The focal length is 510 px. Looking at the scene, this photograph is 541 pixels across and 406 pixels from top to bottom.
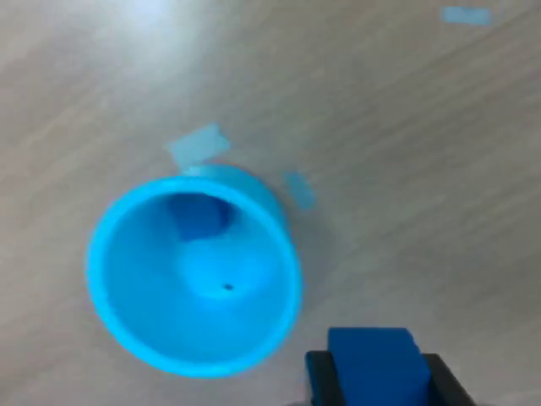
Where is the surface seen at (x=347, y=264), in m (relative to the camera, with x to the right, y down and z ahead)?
(0.047, 0.036, 0.312)

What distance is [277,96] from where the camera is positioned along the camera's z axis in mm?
286

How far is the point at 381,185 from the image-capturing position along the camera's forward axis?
29.7 cm

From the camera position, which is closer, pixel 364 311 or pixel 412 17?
pixel 412 17

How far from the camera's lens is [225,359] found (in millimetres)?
256

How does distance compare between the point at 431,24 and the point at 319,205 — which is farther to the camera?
the point at 319,205

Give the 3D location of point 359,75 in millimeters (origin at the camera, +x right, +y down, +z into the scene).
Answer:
(49, -70, 280)

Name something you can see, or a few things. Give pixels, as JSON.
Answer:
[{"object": "dark blue cube", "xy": [374, 363]}]

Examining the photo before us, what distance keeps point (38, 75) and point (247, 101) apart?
0.118m

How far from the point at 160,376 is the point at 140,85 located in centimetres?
18.8

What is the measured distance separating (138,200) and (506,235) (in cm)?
20.8

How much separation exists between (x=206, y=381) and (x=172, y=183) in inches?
6.68

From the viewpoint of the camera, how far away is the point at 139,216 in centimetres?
26.8

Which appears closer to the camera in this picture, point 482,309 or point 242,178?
point 242,178

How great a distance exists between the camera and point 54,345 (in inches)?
13.45

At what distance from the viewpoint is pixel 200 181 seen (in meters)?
0.226

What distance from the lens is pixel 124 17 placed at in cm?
28.0

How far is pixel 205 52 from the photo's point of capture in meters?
0.282
